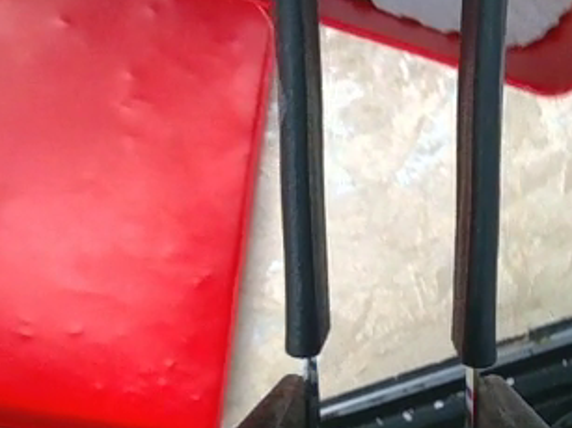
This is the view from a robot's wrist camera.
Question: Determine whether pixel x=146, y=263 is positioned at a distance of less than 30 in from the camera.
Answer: yep

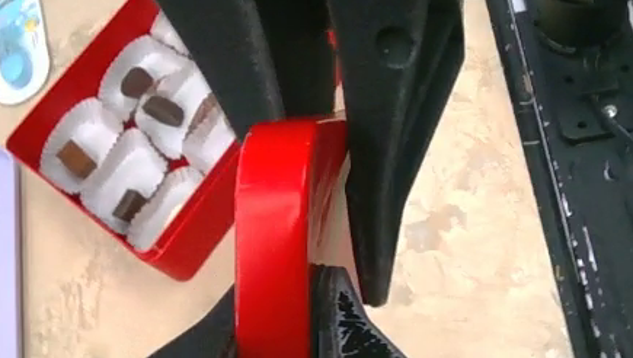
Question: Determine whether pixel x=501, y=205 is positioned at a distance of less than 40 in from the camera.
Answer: yep

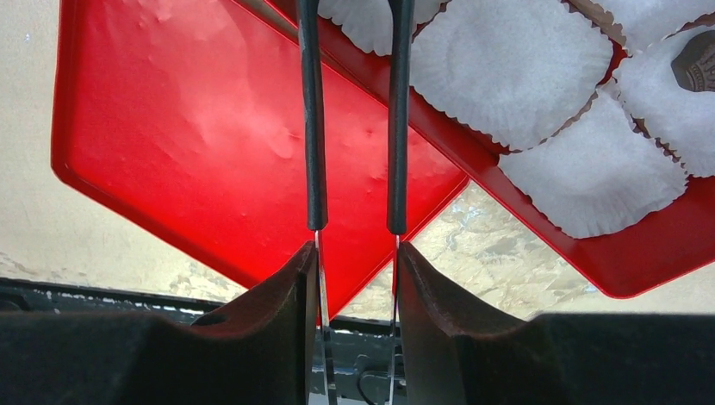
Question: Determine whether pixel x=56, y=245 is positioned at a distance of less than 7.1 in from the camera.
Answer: nope

